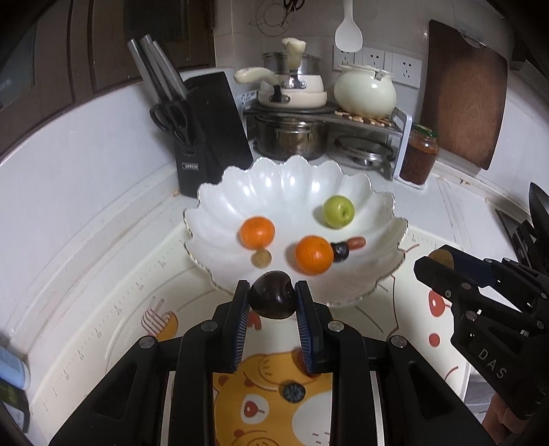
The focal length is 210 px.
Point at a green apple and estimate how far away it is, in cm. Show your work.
Location: (338, 211)
Edge pixels: (338, 195), (338, 229)
Span in pixels = 229 - 195 = 34 px
Physical span ≈ 5.0 cm
Distance = focal length · physical span / span in pixels = 210 · 5.0 / 34 = 30.9 cm
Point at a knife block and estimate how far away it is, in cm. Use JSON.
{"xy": [209, 130], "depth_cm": 31.3}
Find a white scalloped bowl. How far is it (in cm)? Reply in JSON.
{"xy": [284, 191], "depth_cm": 36.3}
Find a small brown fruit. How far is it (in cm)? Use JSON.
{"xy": [260, 257], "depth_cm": 25.7}
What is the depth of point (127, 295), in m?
0.24
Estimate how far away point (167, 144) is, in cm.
37.5
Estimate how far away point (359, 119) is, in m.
0.40
